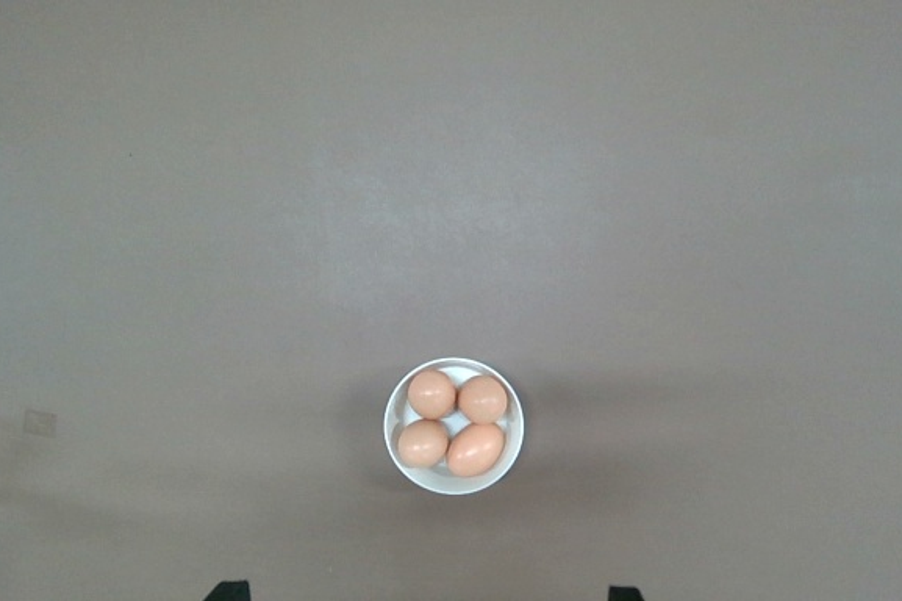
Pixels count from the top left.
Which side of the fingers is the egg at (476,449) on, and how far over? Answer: Right: 15 mm
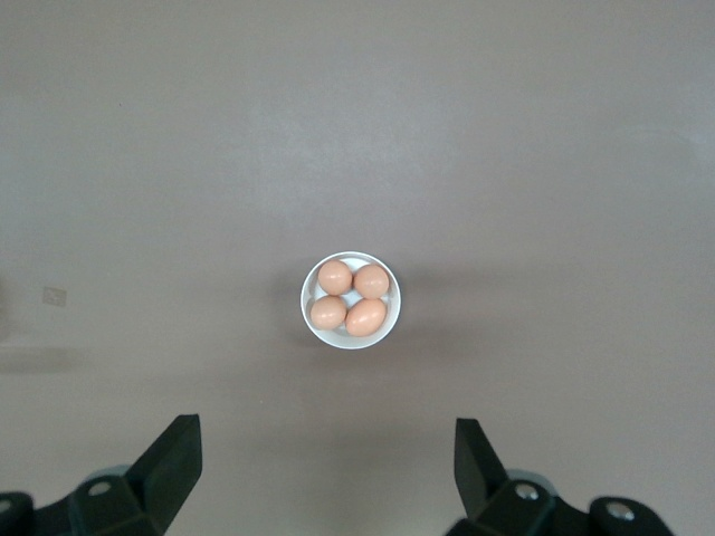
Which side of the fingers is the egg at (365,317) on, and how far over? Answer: Right: 21 mm
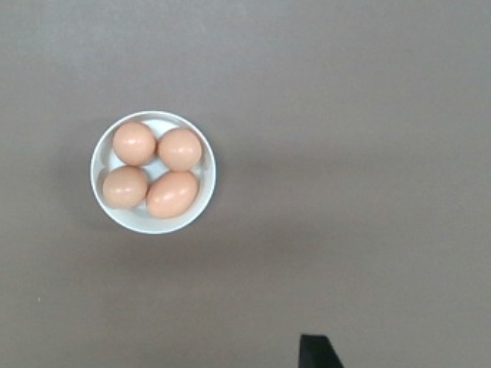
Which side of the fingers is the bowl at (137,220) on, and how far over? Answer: Left: 24 mm
